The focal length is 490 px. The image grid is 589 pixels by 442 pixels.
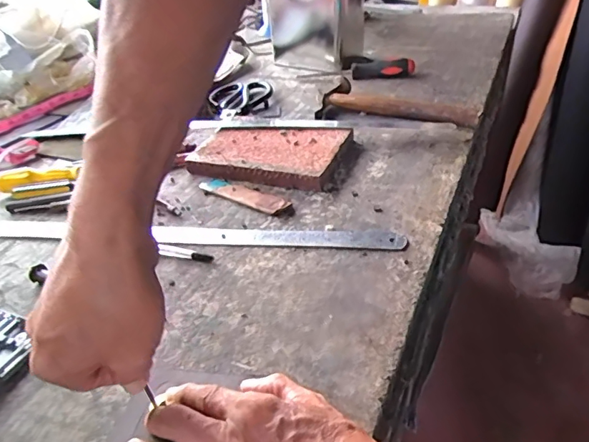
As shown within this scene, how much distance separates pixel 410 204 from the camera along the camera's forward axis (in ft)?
1.728

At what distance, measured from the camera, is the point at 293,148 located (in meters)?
0.620

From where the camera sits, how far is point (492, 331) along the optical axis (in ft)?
4.643

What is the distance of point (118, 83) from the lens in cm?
22.9

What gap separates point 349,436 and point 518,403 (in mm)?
1163

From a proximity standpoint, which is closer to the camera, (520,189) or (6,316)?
(6,316)

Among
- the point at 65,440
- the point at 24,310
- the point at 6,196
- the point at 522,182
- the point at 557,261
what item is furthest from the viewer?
the point at 522,182

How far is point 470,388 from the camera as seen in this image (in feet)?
4.278

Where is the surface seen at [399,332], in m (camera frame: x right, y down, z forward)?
(0.083, 0.088, 0.383)

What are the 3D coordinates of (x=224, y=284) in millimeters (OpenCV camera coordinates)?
(-64, 58, 449)

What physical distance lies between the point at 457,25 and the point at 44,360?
1.110 metres

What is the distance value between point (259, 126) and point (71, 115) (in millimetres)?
356

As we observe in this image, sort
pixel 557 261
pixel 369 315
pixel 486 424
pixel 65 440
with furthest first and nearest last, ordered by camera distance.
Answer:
pixel 557 261, pixel 486 424, pixel 369 315, pixel 65 440

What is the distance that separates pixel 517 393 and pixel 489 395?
0.230ft

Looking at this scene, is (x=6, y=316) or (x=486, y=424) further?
(x=486, y=424)

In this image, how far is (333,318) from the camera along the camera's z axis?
1.318ft

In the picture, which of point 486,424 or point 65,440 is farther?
point 486,424

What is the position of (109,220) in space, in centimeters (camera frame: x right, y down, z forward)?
(-8.8, 0.0, 23.2)

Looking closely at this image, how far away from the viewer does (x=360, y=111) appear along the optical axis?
0.733 m

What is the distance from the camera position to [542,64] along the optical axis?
163.4 cm

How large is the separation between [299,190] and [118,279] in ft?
1.148

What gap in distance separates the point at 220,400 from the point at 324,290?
0.512 ft

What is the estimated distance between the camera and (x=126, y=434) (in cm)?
32.7
